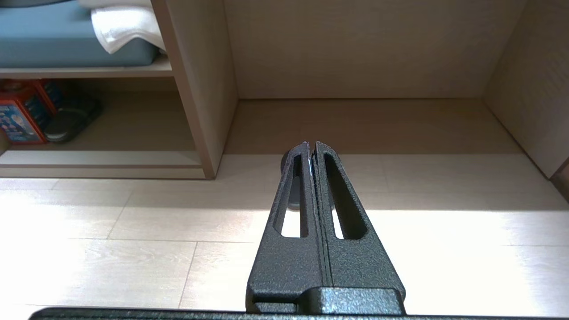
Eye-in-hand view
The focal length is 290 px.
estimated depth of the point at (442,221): 34.7 inches
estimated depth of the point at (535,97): 40.5 inches
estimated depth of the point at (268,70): 51.1 inches
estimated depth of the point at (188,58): 30.5 inches
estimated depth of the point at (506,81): 46.3 inches
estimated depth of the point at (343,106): 52.5 inches
